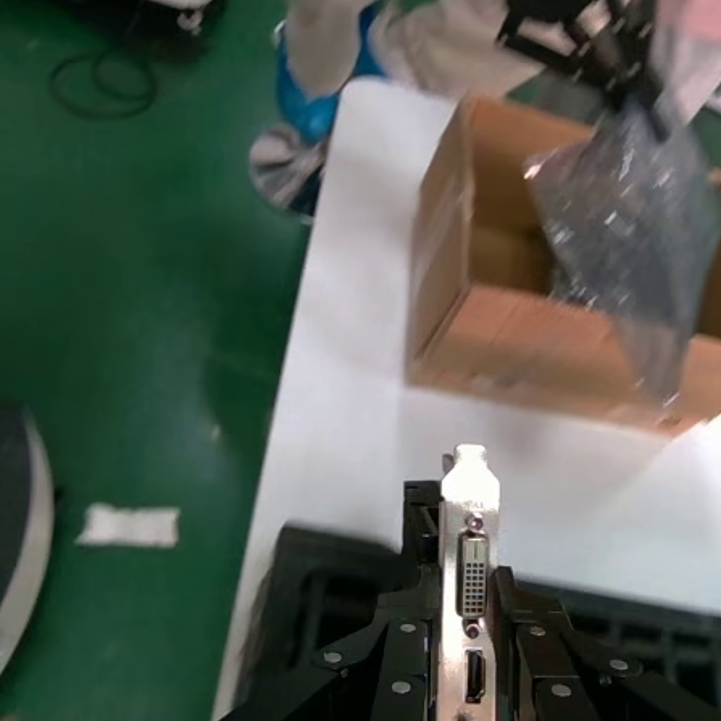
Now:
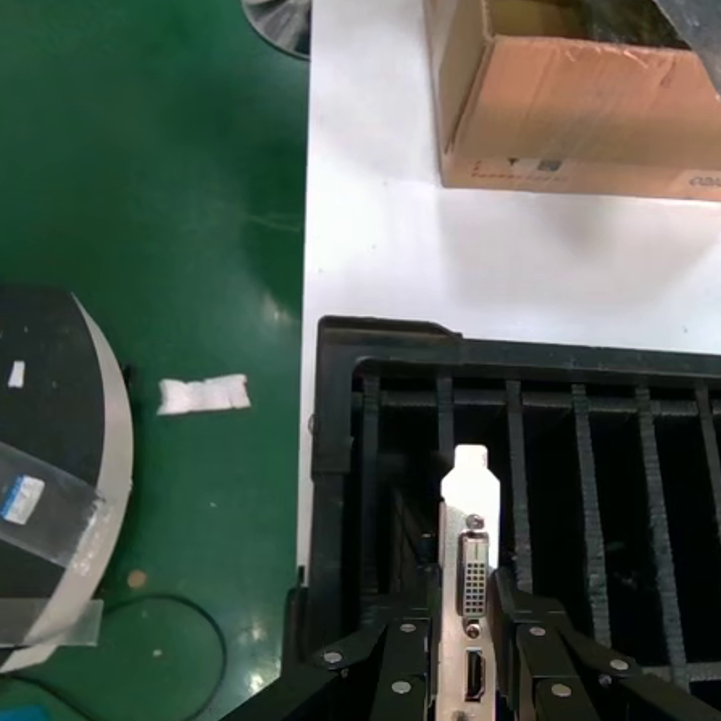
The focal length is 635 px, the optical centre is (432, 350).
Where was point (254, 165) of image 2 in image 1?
[230, 306]
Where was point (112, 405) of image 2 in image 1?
[34, 528]
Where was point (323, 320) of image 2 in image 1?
[285, 527]
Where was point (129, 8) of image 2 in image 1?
[145, 148]
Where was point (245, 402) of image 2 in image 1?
[172, 540]
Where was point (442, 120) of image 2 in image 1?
[416, 328]
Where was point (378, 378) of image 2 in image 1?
[325, 580]
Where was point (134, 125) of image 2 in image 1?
[124, 250]
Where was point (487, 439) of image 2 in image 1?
hidden
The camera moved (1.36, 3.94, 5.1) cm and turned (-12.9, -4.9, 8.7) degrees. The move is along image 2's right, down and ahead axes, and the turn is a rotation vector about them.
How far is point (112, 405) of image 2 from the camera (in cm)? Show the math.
In image 1: (34, 528)
Lens distortion: small
With the camera's turn undone = (34, 528) rotated by (12.9, 4.9, -8.7) degrees = (139, 425)
Disparity in x = 139 - 112 = 27 px
Pixels from centre = 139 - 432 = -293 px
Depth = (focal length * move right - pixels from centre * move ahead) / disparity = (635 * 1.36 - (-293) * 5.1) / 27 = (863.6 - (-1494.3)) / 27 = 2357.9 / 27 = 87.3 cm
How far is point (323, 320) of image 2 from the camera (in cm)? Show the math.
In image 1: (285, 527)
Lens distortion: small
With the camera's turn undone = (285, 527) rotated by (12.9, 4.9, -8.7) degrees = (362, 394)
Disparity in y = 394 - 320 = 74 px
Pixels from centre = 394 - 350 = 44 px
Depth = (focal length * move down - pixels from centre * move ahead) / disparity = (635 * 3.94 - 44 * 5.1) / 74 = (2501.9 - 224.4) / 74 = 2277.5 / 74 = 30.8 cm
